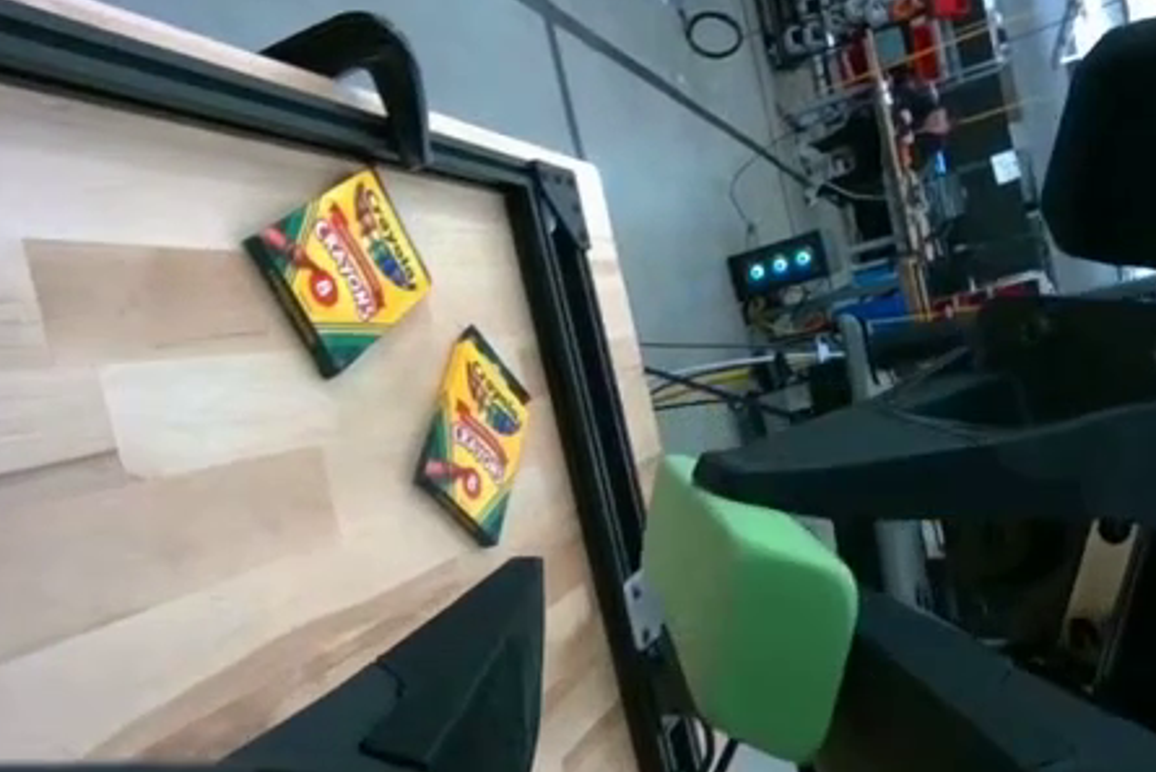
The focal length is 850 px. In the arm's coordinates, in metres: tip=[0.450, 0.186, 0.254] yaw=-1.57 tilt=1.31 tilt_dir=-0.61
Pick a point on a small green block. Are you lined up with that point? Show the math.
Small green block: at (752, 622)
Where the gripper would land if it went straight down: (667, 591)
Error right in the image ≈ -0.018 m (measured in the arm's xy plane; from this camera angle, the point appears right of the landing spot)
Error up in the image ≈ -0.012 m
Image right, in the arm's axes = (cos(yaw), sin(yaw)) = (cos(-1.57), sin(-1.57)) = (0.001, -1.000)
Image up, in the arm's axes = (-sin(yaw), cos(yaw)) = (1.000, 0.001)
Move = error right · image right + error up · image up = -0.018 · (0.001, -1.000) + (-0.012) · (1.000, 0.001) = (-0.012, 0.018) m
Target = tip + move = (0.450, 0.186) + (-0.012, 0.018) = (0.438, 0.204) m
Length of the move = √((-0.012)² + 0.018²) = 0.022 m
Lined up (within 0.02 m)? 0.022 ≥ 0.02, so no
